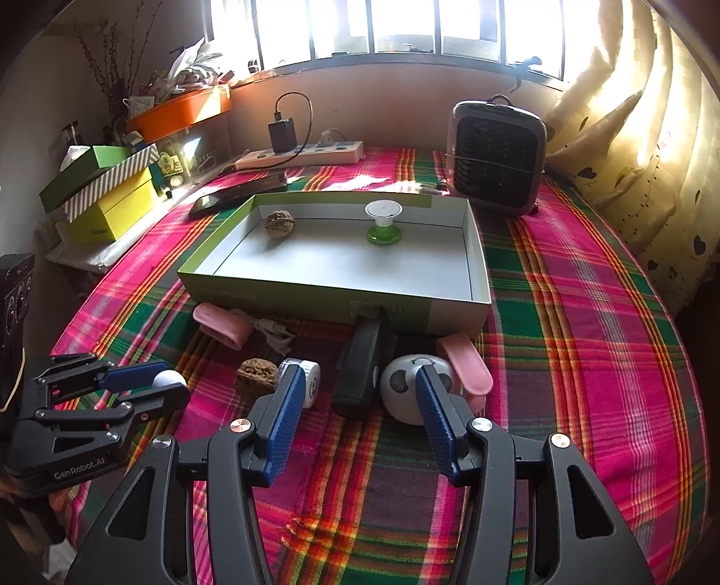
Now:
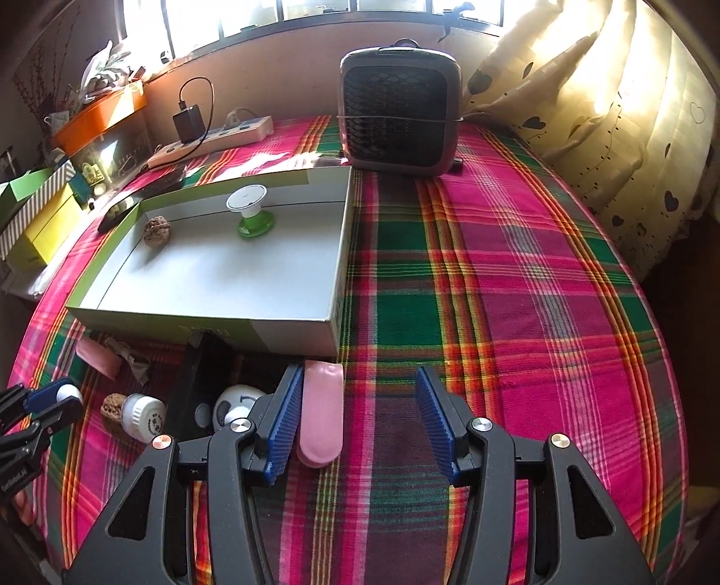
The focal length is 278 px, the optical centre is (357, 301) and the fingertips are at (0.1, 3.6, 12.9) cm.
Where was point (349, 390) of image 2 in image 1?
[486, 363]
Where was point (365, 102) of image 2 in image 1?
[473, 147]
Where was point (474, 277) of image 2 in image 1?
[558, 294]
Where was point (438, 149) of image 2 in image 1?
[525, 194]
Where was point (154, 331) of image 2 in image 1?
[301, 306]
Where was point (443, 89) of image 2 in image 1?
[534, 145]
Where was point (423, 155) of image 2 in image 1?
[513, 198]
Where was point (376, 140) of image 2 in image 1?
[478, 180]
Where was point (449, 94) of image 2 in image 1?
[538, 150]
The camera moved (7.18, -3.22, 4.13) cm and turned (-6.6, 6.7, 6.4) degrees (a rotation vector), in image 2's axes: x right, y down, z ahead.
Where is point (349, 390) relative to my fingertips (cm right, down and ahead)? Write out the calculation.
In image 1: (486, 363)
Lens distortion: too large to triangulate
Depth by eye ≈ 13.5 cm
Right of the camera ≈ -0.4 cm
Down from the camera ≈ 4.5 cm
Offset = (right, down, depth) − fingertips = (-0.4, 4.5, 13.5) − (0.1, 3.6, 12.9) = (-0.5, 0.9, 0.6) cm
Between the fingers? yes
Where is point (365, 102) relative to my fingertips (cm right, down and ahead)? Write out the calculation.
In image 1: (473, 147)
Lens distortion: too large to triangulate
Depth by eye ≈ 20.4 cm
Right of the camera ≈ 0.7 cm
Down from the camera ≈ -18.1 cm
Offset = (right, down, depth) − fingertips = (0.7, -18.1, 20.4) − (0.1, 3.6, 12.9) = (0.6, -21.7, 7.5) cm
Between the fingers? no
